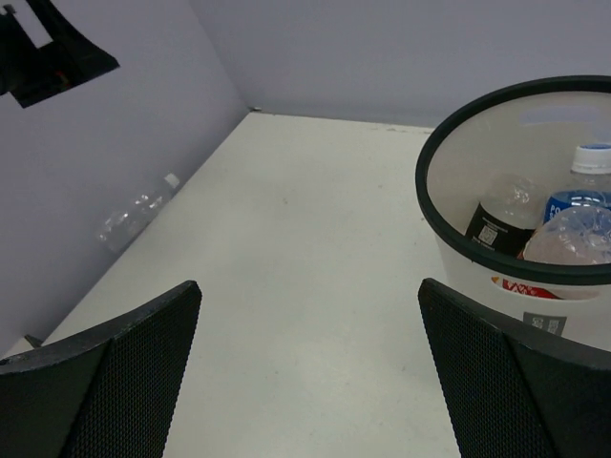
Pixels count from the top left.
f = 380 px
Q1. Annotating this image, I draw a line starting at the blue-labelled bottle near column 579, row 197 and ending at the gripper. Does it head left or right?
A1. left

Q2. Would an arrow drawn from the gripper pointing away from the black-labelled bottle near column 496, row 228 aim to the right or left?
A2. left

